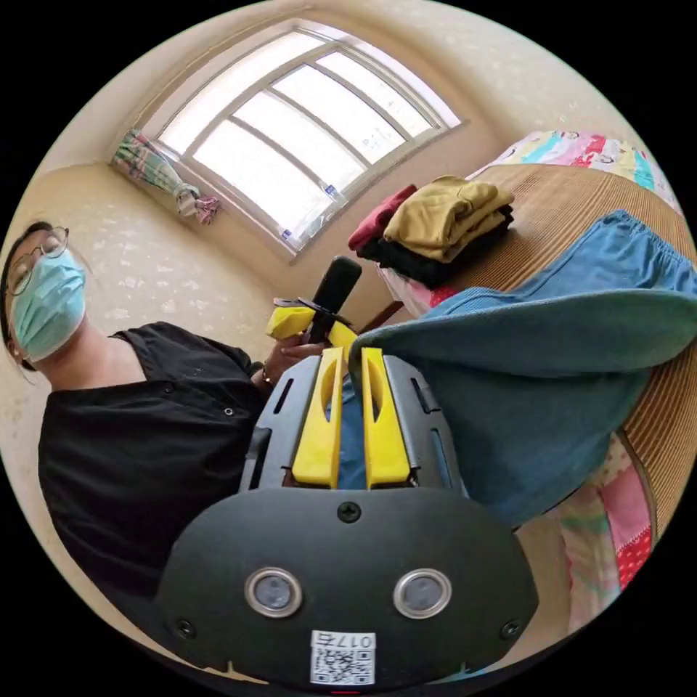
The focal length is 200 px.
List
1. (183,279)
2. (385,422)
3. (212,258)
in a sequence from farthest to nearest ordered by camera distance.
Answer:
(212,258), (183,279), (385,422)

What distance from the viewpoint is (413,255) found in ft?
1.502

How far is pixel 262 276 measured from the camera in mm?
1407

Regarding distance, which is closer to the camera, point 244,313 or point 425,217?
point 425,217

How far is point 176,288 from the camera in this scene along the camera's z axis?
2.248 feet

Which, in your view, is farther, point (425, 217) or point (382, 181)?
point (382, 181)

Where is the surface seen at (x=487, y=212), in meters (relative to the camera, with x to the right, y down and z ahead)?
(0.311, -0.318, 0.321)

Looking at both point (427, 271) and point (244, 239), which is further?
point (244, 239)

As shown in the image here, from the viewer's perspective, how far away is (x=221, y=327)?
818mm

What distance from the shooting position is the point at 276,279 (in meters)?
1.435

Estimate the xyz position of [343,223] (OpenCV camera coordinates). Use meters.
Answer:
(-0.026, -0.914, 1.247)

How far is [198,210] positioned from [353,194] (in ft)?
3.508

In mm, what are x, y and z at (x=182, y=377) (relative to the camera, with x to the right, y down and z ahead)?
(-256, 33, 254)

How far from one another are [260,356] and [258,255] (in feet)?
2.812

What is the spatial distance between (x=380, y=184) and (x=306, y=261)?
30.49 inches

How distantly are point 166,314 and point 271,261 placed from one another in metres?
0.949

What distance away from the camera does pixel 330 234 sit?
1.281 meters

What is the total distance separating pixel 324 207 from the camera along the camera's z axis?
4.151 feet

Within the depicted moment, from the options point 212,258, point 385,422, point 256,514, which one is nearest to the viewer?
point 256,514

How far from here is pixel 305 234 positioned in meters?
1.351

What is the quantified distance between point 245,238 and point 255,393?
1363 millimetres

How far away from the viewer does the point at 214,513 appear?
3.9cm

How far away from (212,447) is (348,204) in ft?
4.986
